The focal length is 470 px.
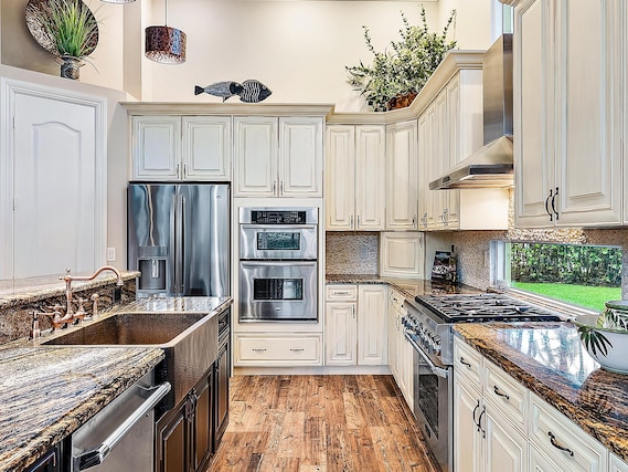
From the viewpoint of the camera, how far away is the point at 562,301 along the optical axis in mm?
2589

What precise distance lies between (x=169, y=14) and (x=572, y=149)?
15.2 feet

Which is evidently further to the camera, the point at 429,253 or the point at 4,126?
the point at 429,253

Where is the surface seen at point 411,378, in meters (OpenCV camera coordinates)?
(0.68, 0.99, 3.23)

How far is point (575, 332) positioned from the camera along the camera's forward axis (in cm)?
198

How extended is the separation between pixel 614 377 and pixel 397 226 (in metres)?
3.19

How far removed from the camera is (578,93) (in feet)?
5.18

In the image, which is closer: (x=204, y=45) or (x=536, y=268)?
(x=536, y=268)

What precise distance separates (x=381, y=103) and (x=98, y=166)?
274cm

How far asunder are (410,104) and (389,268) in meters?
1.62

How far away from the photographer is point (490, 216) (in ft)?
10.2

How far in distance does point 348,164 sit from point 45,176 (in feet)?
8.71

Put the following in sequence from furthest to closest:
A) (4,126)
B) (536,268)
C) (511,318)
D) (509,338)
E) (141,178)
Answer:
(141,178), (4,126), (536,268), (511,318), (509,338)

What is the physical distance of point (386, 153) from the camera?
4.58 metres

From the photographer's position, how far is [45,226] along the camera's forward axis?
3.97 metres

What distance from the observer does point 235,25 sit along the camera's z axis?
5022 mm

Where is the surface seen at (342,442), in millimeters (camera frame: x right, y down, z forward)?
(185, 1323, 2990)

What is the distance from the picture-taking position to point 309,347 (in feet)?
14.3

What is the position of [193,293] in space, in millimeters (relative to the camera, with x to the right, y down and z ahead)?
(-1087, 520, 4268)

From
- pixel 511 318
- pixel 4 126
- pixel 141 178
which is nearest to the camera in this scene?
pixel 511 318

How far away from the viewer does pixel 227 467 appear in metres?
2.69

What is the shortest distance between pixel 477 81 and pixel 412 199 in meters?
1.52

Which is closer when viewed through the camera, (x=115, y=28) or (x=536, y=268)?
(x=536, y=268)
